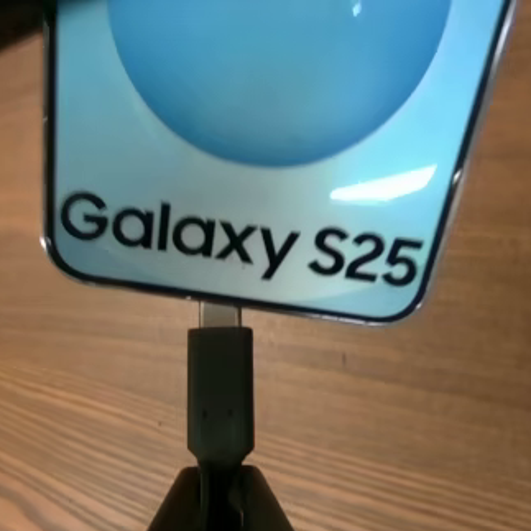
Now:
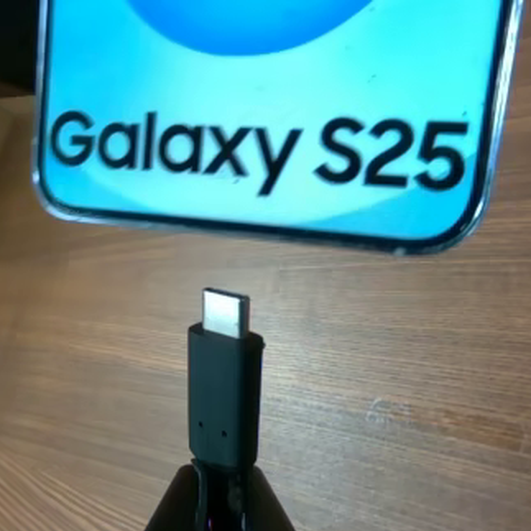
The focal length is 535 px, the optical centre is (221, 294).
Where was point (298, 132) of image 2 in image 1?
moved
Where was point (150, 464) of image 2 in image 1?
[64, 323]
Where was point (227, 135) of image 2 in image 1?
moved
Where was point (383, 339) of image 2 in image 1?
hidden
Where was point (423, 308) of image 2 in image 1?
hidden
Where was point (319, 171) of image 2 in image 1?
moved
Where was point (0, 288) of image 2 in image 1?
out of view
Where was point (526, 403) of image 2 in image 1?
hidden
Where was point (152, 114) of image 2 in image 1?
moved
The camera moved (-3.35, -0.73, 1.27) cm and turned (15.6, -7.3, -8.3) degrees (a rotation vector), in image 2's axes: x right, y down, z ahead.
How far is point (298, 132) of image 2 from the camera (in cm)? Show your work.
Match in image 1: it moved, so can't triangulate
Depth by eye ≈ 7.6 cm
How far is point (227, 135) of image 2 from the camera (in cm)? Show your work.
Match in image 1: it moved, so can't triangulate
Depth by eye ≈ 7.9 cm
